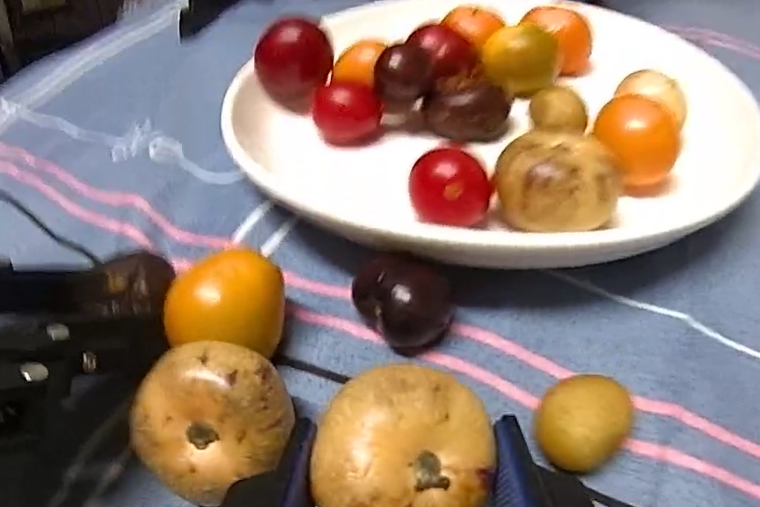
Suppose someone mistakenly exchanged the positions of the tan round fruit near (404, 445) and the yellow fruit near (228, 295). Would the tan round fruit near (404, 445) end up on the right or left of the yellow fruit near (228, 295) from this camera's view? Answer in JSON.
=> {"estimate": "left"}
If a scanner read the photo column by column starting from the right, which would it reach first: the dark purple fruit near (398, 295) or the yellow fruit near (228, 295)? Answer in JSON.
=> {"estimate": "the dark purple fruit"}
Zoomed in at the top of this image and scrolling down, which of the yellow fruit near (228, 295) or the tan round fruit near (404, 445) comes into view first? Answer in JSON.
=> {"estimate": "the yellow fruit"}
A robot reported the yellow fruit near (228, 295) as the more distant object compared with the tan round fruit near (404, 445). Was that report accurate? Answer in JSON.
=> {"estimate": "yes"}
